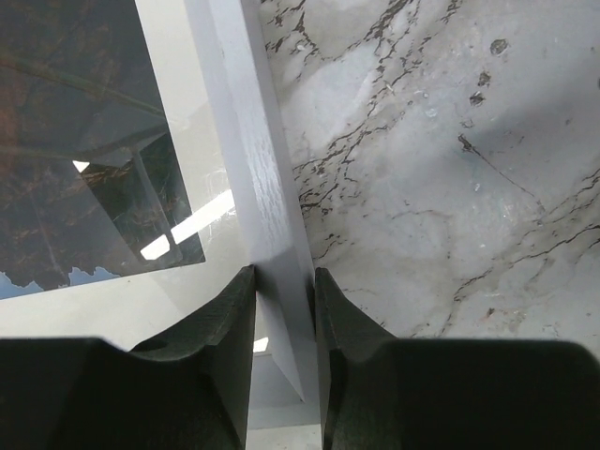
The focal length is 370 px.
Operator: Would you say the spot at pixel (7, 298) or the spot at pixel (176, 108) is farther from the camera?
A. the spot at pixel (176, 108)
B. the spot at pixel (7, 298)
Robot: B
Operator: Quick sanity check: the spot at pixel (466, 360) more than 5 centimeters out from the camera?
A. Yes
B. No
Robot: B
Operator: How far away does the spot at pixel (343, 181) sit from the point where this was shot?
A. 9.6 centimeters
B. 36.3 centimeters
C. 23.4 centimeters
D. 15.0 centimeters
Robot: D
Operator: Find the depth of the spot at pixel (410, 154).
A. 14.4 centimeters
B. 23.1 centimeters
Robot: A
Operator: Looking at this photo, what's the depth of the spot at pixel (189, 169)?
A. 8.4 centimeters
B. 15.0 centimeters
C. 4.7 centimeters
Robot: B
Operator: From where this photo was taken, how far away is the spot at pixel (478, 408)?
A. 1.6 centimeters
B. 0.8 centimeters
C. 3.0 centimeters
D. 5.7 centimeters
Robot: C
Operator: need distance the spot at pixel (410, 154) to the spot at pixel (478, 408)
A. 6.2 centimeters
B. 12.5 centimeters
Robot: B
